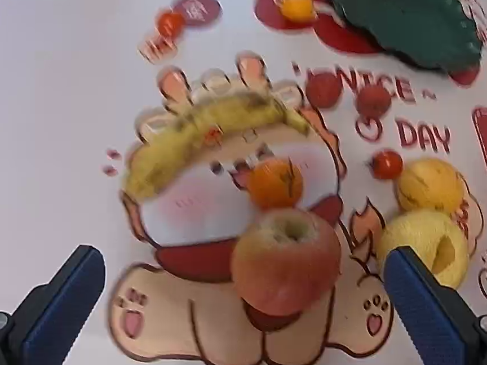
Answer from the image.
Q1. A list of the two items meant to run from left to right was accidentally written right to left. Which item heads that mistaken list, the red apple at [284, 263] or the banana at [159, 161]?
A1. the red apple

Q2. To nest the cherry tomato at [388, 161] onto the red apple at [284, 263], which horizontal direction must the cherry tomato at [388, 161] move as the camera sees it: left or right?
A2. left

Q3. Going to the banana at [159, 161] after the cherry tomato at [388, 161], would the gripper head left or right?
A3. left

